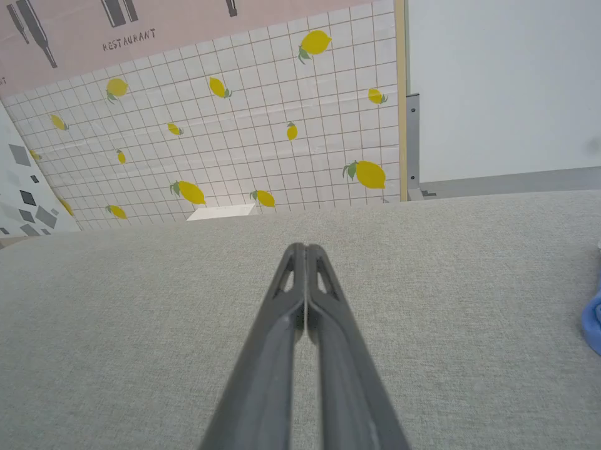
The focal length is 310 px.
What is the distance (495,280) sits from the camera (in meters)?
0.25

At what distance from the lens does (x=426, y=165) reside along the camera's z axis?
103.0 cm

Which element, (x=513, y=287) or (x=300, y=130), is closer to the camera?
(x=513, y=287)

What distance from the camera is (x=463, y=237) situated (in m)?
0.31

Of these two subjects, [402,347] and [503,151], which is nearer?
[402,347]

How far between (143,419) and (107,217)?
118.7 cm

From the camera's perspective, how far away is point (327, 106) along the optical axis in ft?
2.66

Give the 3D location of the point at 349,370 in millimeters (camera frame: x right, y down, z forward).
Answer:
(10, 30, 63)

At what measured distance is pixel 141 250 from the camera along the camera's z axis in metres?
0.40

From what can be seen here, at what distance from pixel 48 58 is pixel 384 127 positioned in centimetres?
100.4

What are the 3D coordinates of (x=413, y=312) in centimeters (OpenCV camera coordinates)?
(8.5, 6.6, 23.3)

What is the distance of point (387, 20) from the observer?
68.9cm

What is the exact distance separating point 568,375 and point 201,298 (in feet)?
0.90

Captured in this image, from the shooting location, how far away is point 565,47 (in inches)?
31.37

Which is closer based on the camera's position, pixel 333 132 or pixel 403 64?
pixel 403 64

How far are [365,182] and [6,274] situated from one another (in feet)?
2.65

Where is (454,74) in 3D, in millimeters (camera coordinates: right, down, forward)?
(440, -433, 878)

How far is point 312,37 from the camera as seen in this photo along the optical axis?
28.90 inches

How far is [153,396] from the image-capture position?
210 mm

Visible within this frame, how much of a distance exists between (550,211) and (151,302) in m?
0.42

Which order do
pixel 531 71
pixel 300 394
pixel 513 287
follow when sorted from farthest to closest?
pixel 531 71, pixel 513 287, pixel 300 394

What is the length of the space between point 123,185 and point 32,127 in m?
0.36

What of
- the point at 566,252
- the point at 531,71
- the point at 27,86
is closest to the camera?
the point at 566,252
